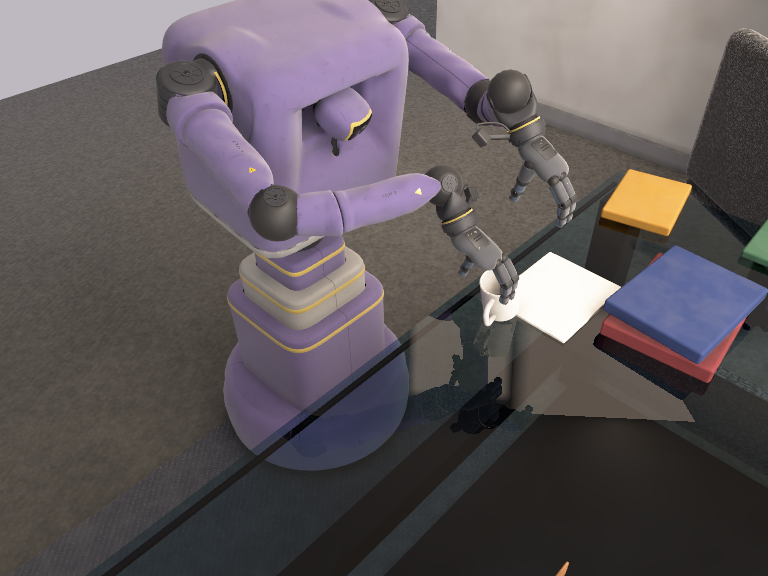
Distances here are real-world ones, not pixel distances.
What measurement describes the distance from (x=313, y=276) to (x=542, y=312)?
0.611 meters

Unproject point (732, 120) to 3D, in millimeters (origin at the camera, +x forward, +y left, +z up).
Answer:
(1824, -985, 474)

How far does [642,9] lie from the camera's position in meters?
2.894

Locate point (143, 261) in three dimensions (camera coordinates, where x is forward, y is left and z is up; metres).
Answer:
(2.668, 0.995, 0.110)

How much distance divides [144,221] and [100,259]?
0.292m

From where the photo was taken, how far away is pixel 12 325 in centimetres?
239.2

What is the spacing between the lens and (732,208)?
6.150ft

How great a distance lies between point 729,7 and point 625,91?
58.2cm

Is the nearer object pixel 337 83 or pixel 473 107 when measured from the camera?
pixel 337 83

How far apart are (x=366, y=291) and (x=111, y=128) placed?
8.212 feet

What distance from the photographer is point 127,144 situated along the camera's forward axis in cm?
343.9

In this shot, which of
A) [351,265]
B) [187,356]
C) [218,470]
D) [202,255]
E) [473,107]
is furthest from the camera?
[202,255]

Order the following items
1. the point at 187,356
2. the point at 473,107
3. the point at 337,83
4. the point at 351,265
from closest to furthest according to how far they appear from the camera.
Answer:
the point at 337,83 < the point at 473,107 < the point at 351,265 < the point at 187,356

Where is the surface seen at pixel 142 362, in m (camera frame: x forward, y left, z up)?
(2.237, 0.837, -0.258)

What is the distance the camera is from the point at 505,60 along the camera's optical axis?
11.614 feet

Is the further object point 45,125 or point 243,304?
point 45,125

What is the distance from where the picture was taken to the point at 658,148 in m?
3.133

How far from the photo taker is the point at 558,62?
10.884ft

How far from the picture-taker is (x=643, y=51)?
2.982 metres

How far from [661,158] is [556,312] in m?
2.213

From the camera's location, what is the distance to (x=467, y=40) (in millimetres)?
3655

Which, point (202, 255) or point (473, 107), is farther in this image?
point (202, 255)

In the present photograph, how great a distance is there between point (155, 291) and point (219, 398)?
2.122 feet
